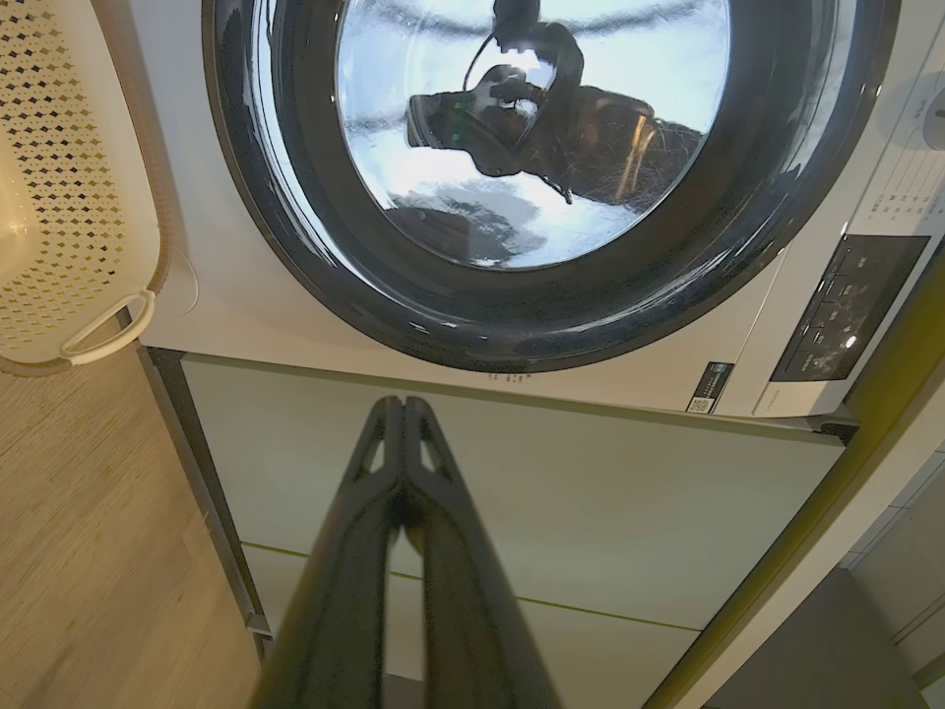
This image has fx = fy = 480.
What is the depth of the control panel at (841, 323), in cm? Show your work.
Physical size ≈ 14.4 cm
Edges: (812, 380), (886, 237)
Size in the image = sqrt((886 - 812)^2 + (380 - 237)^2) = 161 px
Distance = focal length * physical size / size in the image = 480 * 14.4 / 161 = 42.9 cm
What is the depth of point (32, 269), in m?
0.47
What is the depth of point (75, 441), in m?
0.58
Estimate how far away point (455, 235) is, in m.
0.46
